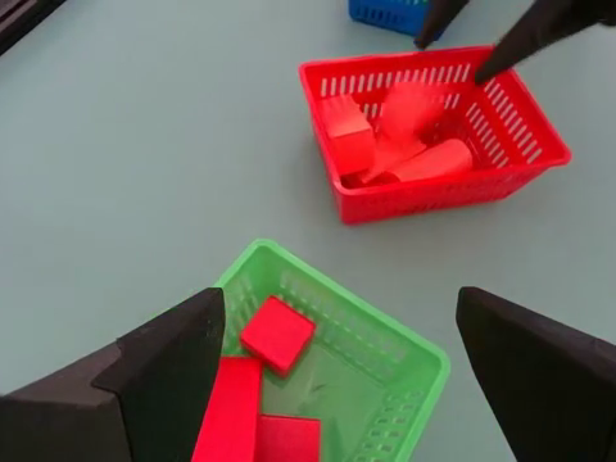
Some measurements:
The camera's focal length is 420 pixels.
Q: If someone said the bright red bar block at pixel [279, 331] is to the right of the salmon-pink rounded block at pixel [447, 159] in this photo, would they be wrong?
A: yes
Q: Seen from the camera, in which direction would pushing the salmon-pink rounded block at pixel [447, 159] sideways first bring it nearer to the bright red bar block at pixel [279, 331]: left or right?
A: left
